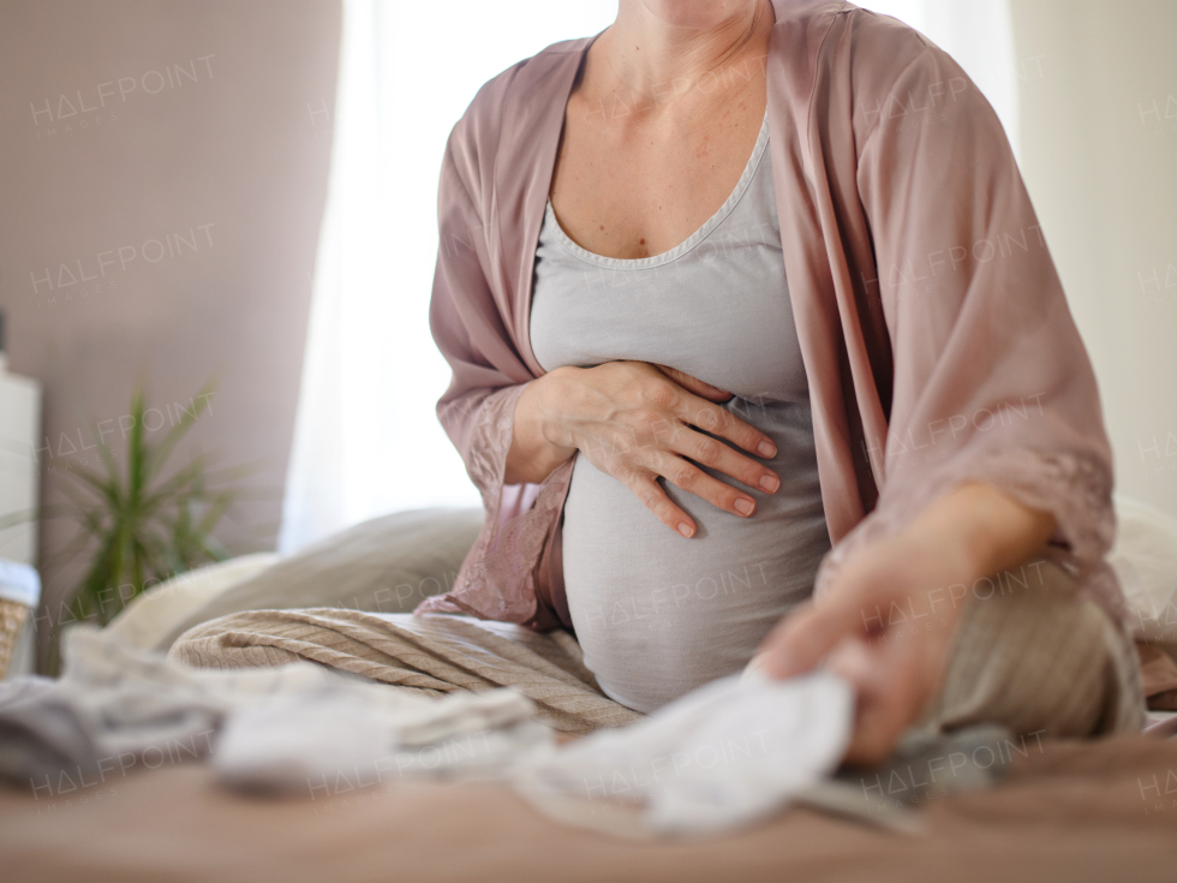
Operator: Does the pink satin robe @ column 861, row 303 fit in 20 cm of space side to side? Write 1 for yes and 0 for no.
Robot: 0
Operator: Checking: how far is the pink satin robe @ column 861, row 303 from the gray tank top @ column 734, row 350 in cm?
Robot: The Euclidean distance from the pink satin robe @ column 861, row 303 to the gray tank top @ column 734, row 350 measures 11.2 cm.
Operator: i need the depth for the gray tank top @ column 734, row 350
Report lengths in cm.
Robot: From the lens, the gray tank top @ column 734, row 350 is about 106.5 cm away.
